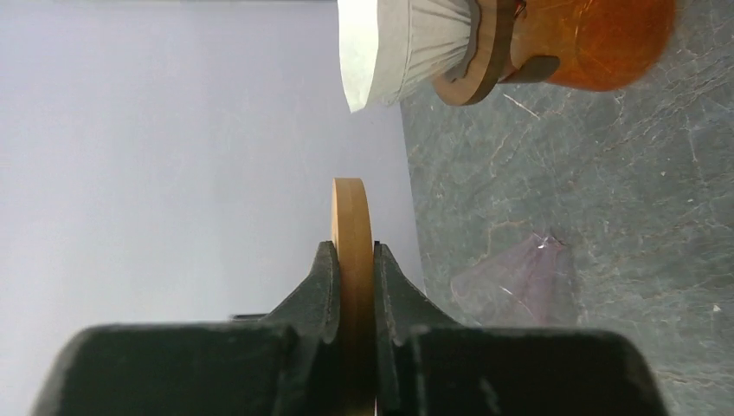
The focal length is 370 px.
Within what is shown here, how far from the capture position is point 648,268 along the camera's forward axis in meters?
0.290

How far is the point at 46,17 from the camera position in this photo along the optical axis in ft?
2.251

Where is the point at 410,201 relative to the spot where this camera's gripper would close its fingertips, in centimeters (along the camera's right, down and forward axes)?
(10.3, -3.4, 68.5)

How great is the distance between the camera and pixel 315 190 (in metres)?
0.786

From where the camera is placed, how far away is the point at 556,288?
39.3 cm

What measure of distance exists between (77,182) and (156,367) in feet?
2.744

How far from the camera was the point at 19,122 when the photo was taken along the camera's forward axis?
670 mm

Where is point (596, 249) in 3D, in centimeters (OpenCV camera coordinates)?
(21.0, 3.7, 33.6)

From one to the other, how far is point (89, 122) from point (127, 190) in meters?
0.143

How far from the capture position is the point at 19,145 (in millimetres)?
668

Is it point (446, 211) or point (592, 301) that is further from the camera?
point (446, 211)

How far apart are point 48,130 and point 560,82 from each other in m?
0.834

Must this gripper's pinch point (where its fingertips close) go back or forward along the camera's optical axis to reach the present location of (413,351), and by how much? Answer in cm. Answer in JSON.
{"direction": "back", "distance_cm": 11.6}

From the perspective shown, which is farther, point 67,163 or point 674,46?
point 67,163

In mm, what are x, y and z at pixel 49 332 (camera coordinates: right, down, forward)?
(-569, 223, 666)

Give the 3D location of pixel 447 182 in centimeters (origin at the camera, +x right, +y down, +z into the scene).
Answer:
(13.3, -4.3, 61.0)

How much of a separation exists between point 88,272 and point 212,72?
1.468 ft

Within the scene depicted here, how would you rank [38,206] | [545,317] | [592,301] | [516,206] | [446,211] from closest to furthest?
1. [592,301]
2. [545,317]
3. [516,206]
4. [446,211]
5. [38,206]

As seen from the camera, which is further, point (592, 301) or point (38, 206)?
point (38, 206)

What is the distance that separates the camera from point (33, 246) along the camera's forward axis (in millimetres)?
666

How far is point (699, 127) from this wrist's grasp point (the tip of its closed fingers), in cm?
25.2

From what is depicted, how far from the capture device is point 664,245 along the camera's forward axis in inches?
10.86

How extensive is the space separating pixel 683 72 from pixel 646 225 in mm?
112

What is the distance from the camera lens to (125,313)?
0.695 metres

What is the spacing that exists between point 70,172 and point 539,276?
80.2 cm

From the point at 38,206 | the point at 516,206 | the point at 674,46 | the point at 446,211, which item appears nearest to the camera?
the point at 674,46

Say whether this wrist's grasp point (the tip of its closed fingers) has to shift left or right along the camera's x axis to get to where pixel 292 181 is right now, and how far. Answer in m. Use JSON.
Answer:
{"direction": "left", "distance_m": 0.150}
